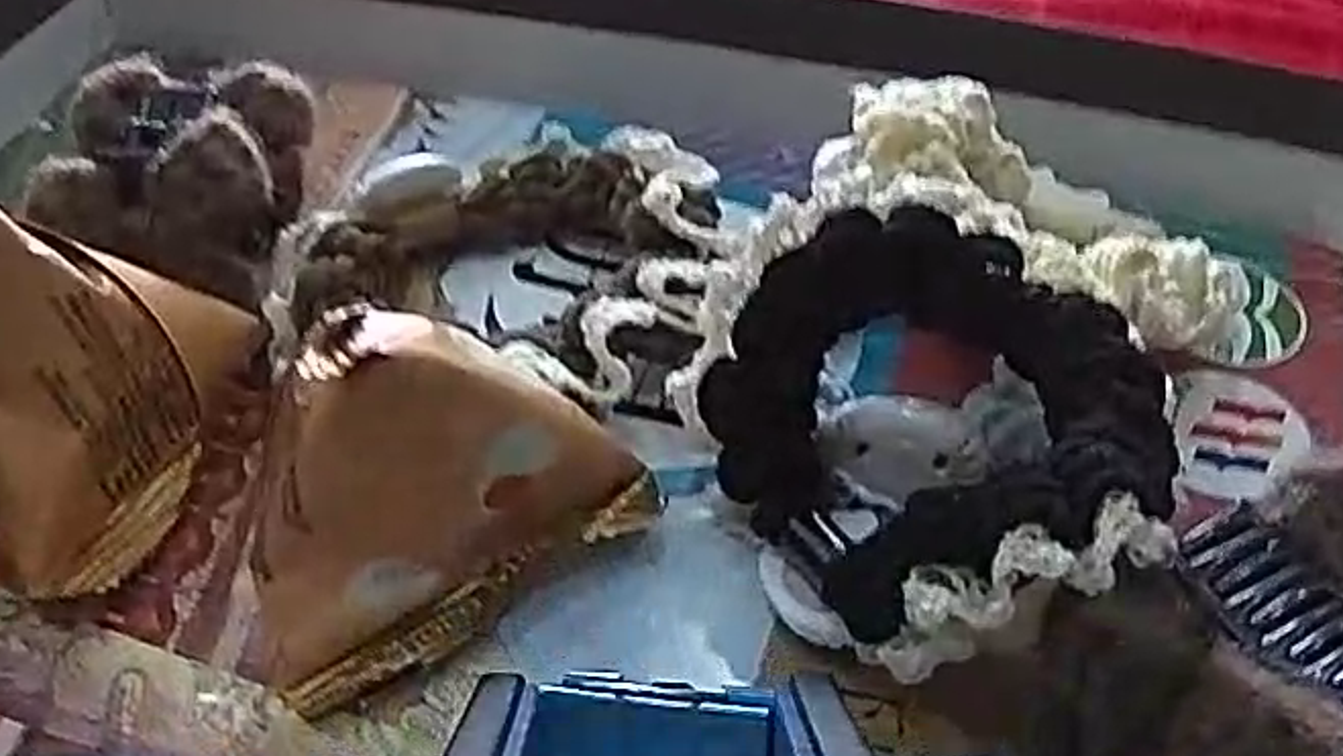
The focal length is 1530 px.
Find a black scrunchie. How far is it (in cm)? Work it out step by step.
Pixel: (867, 270)
Edge pixels: (722, 488), (1122, 314)
Apparent span = sqrt((1122 - 722)^2 + (488 - 314)^2) = 436 px
Actual span: about 5.8 cm
Distance from the camera = focal length * actual span / apparent span = 1530 * 5.8 / 436 = 20.4 cm
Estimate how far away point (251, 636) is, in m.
0.194
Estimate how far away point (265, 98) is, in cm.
25.1
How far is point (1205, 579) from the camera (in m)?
0.164
